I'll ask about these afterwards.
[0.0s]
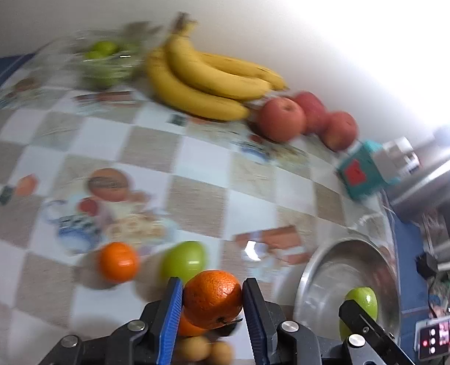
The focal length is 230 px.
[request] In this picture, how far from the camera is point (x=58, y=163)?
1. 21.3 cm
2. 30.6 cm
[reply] 1.
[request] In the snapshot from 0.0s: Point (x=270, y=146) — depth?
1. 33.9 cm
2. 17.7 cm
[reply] 1.
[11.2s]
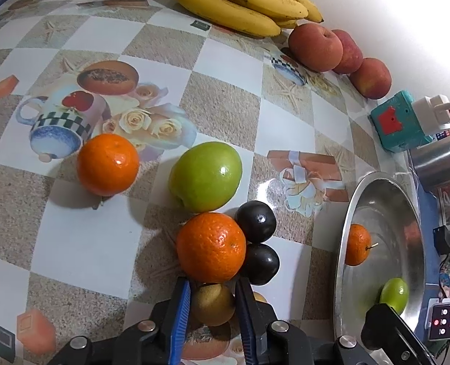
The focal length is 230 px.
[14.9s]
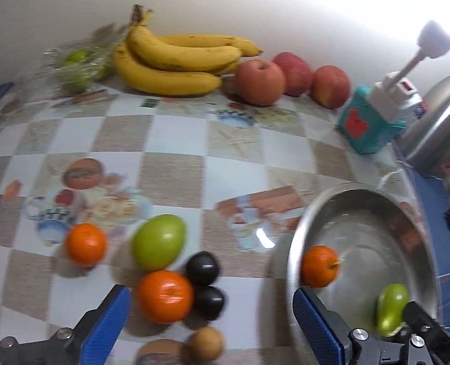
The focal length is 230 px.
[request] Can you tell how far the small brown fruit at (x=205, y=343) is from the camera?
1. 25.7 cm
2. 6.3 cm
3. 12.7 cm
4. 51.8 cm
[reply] 3.
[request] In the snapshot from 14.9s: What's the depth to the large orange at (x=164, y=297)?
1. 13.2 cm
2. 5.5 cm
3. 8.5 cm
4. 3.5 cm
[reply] 1.
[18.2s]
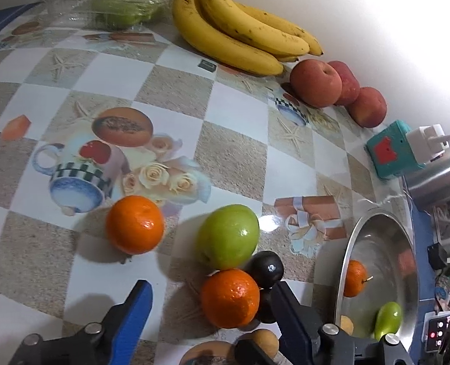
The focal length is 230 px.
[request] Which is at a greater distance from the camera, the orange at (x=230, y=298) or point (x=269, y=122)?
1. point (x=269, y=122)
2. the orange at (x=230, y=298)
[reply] 1.
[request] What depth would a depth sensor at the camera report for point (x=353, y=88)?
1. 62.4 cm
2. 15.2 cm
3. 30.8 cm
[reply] 3.
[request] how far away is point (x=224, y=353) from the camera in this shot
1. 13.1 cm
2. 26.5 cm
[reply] 1.
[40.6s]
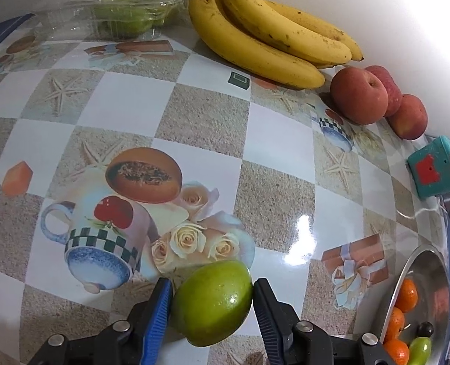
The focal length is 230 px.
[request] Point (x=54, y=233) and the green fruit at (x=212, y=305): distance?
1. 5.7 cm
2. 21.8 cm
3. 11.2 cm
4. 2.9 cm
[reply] 3.
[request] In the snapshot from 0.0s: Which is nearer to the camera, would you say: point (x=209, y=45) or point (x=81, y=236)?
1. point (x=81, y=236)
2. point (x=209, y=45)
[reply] 1.
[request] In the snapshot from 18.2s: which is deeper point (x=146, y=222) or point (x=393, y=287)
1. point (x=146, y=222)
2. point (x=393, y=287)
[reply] 2.
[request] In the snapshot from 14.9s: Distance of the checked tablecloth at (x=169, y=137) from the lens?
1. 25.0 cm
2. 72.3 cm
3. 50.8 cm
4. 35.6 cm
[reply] 1.
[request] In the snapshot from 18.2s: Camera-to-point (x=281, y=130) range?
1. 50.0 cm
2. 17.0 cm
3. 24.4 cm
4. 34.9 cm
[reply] 3.
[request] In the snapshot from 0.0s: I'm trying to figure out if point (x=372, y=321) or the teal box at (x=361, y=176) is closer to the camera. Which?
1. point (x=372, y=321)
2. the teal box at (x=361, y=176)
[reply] 1.
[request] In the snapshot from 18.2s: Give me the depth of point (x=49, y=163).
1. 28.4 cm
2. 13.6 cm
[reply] 2.
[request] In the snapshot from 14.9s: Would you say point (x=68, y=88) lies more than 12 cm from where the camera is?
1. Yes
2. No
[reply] 1.
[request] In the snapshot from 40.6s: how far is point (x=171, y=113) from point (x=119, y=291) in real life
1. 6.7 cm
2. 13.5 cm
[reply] 2.
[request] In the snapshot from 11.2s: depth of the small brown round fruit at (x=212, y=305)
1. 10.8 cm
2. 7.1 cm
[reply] 1.
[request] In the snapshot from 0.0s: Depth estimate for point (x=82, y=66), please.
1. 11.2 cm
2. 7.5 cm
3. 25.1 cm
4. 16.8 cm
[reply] 3.
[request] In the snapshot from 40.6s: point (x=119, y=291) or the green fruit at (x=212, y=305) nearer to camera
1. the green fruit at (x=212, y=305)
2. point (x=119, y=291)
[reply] 1.
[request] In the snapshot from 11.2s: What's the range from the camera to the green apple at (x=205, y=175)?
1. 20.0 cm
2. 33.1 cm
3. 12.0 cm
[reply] 3.
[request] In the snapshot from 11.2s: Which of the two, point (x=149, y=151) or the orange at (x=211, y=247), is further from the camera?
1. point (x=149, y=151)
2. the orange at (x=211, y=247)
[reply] 1.
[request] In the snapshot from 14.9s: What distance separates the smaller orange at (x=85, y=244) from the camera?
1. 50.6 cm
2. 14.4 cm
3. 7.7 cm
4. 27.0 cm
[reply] 2.
